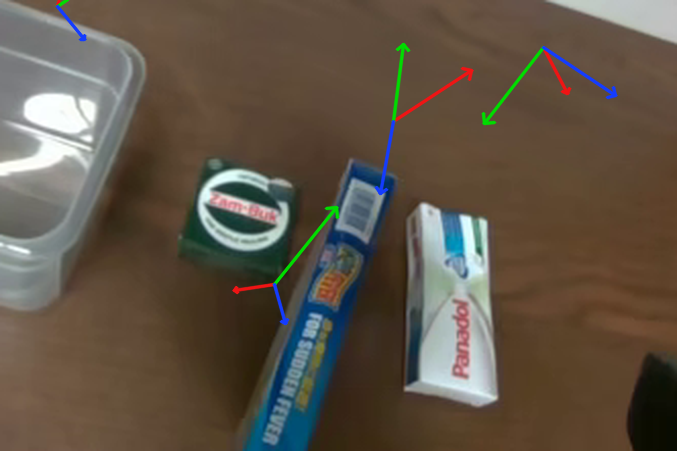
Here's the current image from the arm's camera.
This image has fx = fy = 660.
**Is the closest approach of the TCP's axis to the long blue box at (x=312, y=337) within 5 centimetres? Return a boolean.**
false

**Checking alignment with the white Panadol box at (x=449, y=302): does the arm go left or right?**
right

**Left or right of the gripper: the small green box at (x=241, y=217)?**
left

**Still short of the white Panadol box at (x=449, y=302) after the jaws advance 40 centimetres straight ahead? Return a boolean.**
false

